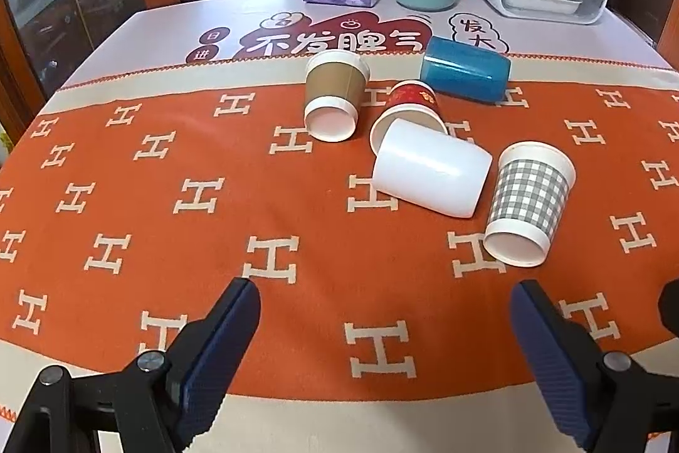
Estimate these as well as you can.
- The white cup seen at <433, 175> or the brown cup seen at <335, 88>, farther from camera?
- The brown cup is the farther one.
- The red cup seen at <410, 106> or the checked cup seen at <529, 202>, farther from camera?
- The red cup is the farther one.
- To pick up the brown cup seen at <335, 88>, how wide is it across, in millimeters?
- Roughly 62 mm.
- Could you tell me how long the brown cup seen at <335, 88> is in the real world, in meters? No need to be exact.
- 0.10 m.
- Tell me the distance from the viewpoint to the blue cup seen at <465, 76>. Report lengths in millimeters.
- That's 439 mm.
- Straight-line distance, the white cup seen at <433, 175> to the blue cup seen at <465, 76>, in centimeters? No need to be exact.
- 17 cm or so.
